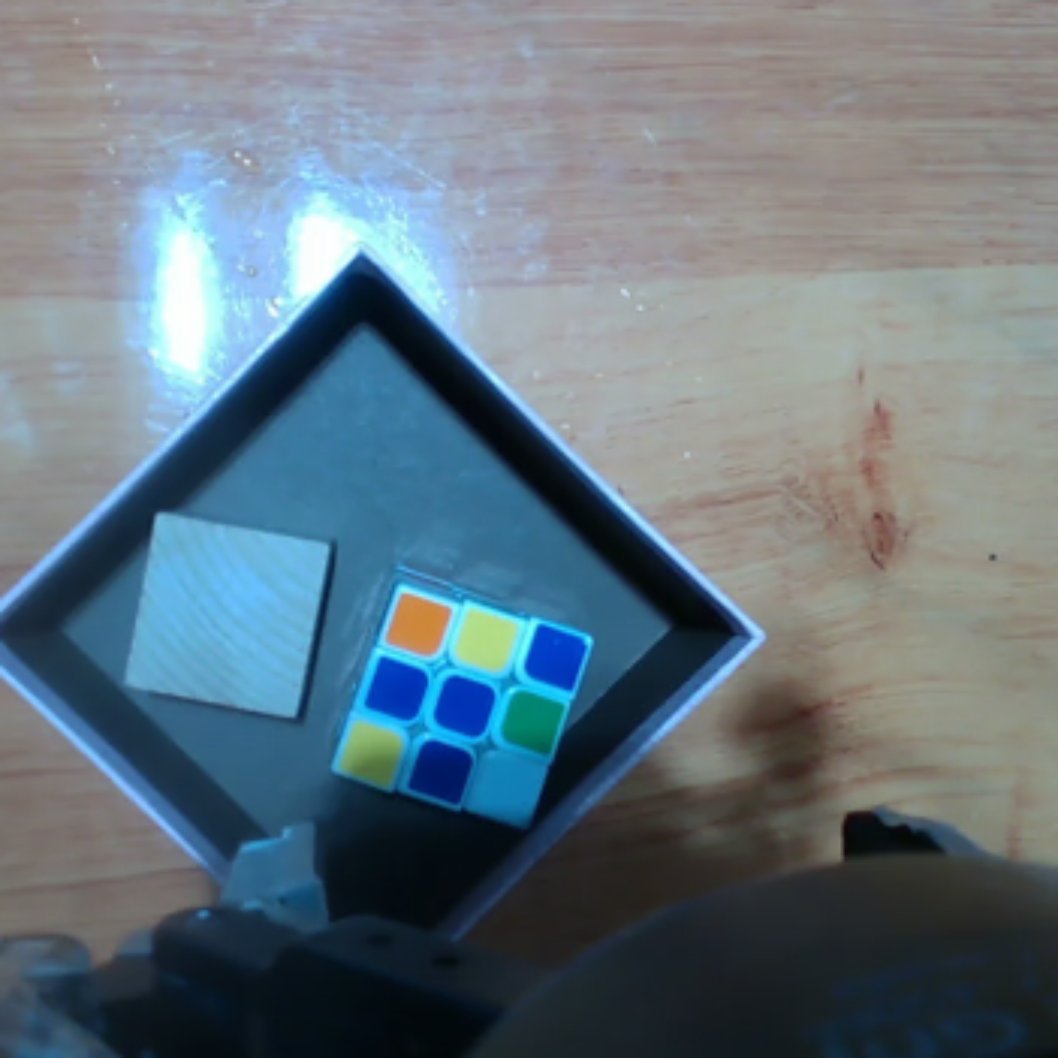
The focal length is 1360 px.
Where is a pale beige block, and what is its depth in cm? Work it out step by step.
Pixel: (233, 580)
Opposite edges: (143, 599), (315, 632)
Span in the image = sqrt((315 - 143)**2 + (632 - 599)**2) = 175 px
Actual span ~ 4.7 cm
Distance = focal length * actual span / span in the image = 1360 * 4.7 / 175 = 36.5 cm
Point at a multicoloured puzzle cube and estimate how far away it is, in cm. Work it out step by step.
Pixel: (474, 670)
Opposite edges: (365, 672), (560, 736)
Span in the image = sqrt((560 - 365)**2 + (736 - 672)**2) = 205 px
Actual span ~ 5.4 cm
Distance = focal length * actual span / span in the image = 1360 * 5.4 / 205 = 35.8 cm
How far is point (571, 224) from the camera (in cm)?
42.5
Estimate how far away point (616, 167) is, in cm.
42.4
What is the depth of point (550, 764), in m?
0.361
